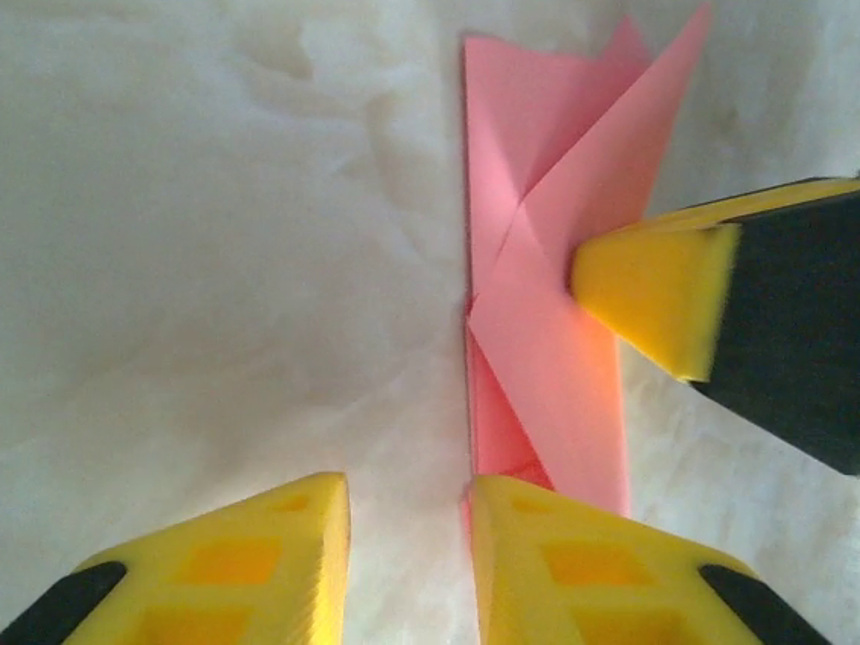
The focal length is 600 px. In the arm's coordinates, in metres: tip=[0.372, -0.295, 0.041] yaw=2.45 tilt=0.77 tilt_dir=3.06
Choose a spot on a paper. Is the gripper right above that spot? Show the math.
Paper: pixel (570, 132)
Going straight down, the gripper lands at: (330, 461)
Gap right in the picture ≈ 0.066 m
Gap up in the picture ≈ 0.070 m
Picture right, in the arm's axes = (cos(yaw), sin(yaw)) = (cos(2.45), sin(2.45)) = (-0.770, 0.638)
Picture up, in the arm's axes = (-sin(yaw), cos(yaw)) = (-0.638, -0.770)
Move = gap right × picture right + gap up × picture up = 0.066 × (-0.770, 0.638) + 0.070 × (-0.638, -0.770) = (-0.095, -0.012) m
New position = tip + move = (0.372, -0.295) + (-0.095, -0.012) = (0.277, -0.307) m
Length of the move = √((-0.095)² + (-0.012)²) = 0.096 m
Lined up (within 0.02 m)? 0.096 ≥ 0.02, so no
